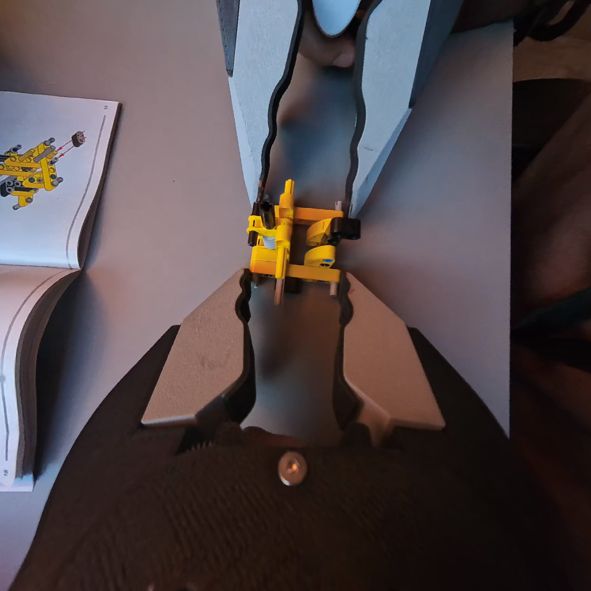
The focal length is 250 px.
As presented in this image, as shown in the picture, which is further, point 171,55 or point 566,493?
point 171,55

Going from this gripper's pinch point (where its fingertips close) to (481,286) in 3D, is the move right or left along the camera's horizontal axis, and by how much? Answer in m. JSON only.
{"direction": "right", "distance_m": 0.120}

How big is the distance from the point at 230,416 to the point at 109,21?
28.9 cm

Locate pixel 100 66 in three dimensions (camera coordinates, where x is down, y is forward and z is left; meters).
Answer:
(-0.163, 0.176, 0.138)

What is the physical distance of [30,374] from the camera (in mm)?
122

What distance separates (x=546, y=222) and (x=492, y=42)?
0.523 feet

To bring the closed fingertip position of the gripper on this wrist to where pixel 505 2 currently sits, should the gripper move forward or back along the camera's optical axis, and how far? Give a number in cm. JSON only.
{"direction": "forward", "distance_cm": 3.7}

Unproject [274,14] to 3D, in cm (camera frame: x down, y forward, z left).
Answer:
(-11.9, 10.5, 0.9)

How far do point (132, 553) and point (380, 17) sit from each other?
181 mm

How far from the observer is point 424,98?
185mm

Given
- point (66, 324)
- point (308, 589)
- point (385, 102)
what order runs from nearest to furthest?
point (308, 589) → point (385, 102) → point (66, 324)

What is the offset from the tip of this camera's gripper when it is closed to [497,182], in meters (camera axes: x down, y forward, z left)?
(-0.065, 0.023, -0.143)

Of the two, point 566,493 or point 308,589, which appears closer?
point 308,589

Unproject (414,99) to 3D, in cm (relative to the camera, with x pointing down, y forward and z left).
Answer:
(-9.3, 11.7, -5.6)

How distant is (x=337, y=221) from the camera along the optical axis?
0.121m

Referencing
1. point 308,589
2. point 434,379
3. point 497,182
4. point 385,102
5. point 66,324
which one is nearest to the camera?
point 308,589

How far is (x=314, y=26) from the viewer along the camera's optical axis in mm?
136

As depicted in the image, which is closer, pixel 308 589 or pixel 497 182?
pixel 308 589

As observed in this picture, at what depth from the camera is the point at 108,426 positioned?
6.1cm

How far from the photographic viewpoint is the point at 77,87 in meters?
0.172

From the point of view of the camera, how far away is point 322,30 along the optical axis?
0.131 meters

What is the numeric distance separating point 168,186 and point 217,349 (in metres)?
0.133

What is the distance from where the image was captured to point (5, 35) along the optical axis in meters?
0.176

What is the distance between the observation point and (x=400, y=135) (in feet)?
0.586

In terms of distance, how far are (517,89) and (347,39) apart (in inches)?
8.94

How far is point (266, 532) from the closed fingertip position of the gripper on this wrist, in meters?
0.123
